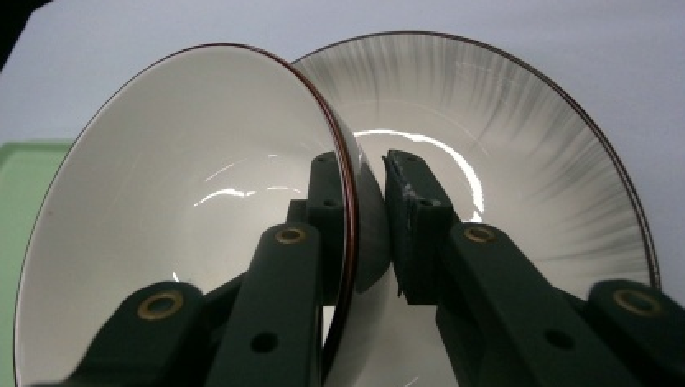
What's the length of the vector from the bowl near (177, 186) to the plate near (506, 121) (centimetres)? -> Estimated: 14.9 centimetres.
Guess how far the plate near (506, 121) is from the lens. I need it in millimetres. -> The camera is 119 millimetres from the plate near (506, 121).
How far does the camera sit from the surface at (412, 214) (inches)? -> It's 3.2 inches away.
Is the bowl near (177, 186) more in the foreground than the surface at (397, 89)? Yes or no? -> no
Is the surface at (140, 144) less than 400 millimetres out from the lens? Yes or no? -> yes
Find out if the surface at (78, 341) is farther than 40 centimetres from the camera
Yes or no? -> no
